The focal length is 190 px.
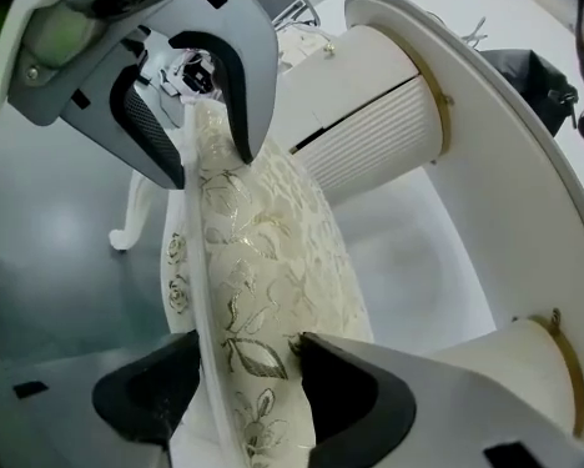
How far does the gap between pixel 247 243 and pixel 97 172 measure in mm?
557

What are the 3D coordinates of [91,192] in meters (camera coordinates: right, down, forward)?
(-0.489, -0.113, 0.303)

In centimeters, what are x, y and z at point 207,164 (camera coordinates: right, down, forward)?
(-5.9, -5.2, 12.3)

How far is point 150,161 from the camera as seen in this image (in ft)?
0.303

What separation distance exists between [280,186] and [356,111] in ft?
0.972

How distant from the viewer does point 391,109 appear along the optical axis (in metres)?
0.315

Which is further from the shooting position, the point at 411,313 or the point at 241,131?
the point at 411,313

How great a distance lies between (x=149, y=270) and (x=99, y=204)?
0.219m

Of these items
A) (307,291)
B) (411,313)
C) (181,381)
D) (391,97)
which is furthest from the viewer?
(411,313)

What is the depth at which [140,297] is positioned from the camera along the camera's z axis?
34.9 centimetres

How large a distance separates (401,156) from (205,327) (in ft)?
1.538

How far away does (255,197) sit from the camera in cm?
12.9

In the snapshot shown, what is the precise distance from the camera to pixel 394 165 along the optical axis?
408mm

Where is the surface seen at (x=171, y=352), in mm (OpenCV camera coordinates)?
(-53, 56, 66)

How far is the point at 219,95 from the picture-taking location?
104.3 cm

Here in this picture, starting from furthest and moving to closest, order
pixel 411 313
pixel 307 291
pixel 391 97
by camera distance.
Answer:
1. pixel 411 313
2. pixel 391 97
3. pixel 307 291

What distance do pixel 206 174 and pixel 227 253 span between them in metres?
0.060

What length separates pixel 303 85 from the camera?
34.0cm

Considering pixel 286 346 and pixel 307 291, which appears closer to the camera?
pixel 286 346

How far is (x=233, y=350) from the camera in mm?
91

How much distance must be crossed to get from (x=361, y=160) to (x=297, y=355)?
0.392 m

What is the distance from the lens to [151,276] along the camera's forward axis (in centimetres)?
39.5

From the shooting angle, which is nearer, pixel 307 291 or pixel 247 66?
pixel 247 66
